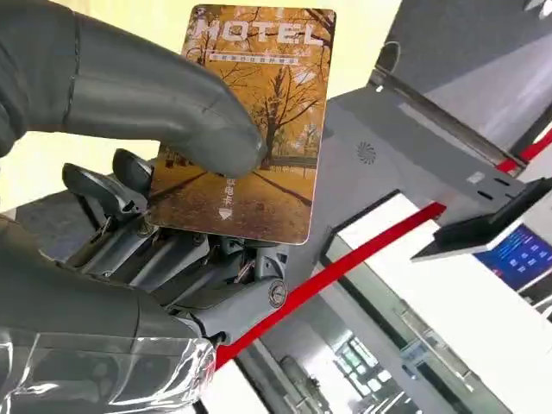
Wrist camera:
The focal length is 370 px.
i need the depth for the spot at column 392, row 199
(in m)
3.97
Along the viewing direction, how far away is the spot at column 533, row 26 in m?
3.35
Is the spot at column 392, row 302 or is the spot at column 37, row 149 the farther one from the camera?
spot at column 392, row 302
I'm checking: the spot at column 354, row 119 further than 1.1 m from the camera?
yes
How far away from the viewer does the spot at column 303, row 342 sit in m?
4.88
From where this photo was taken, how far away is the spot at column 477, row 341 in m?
3.04
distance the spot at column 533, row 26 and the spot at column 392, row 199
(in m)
1.91
